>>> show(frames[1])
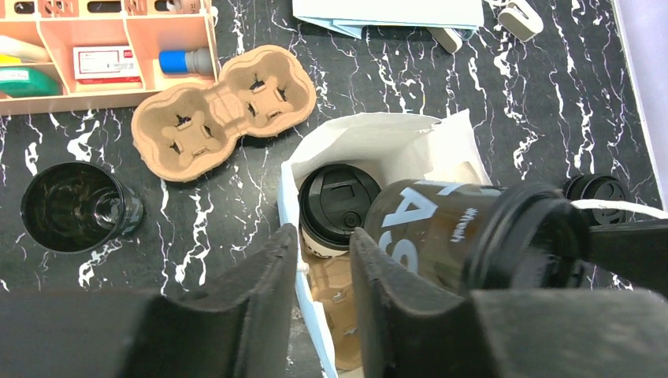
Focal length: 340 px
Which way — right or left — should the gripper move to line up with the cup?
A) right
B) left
B)
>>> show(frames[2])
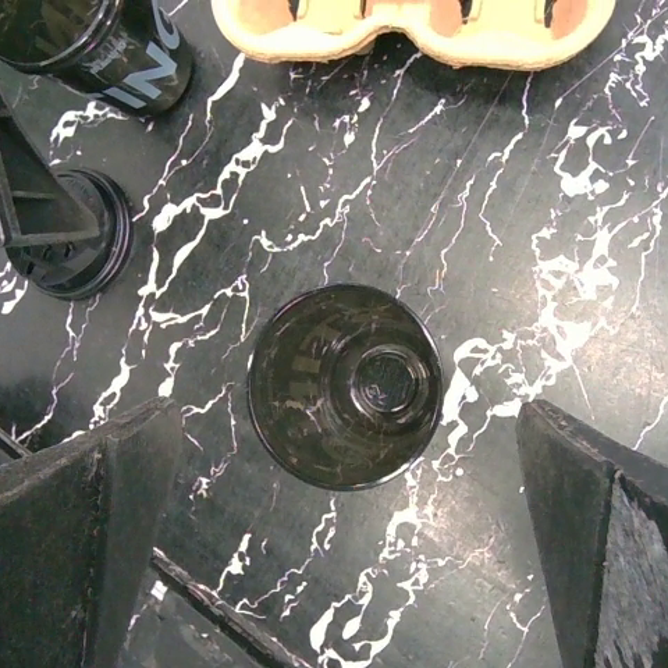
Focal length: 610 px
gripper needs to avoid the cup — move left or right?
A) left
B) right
B)
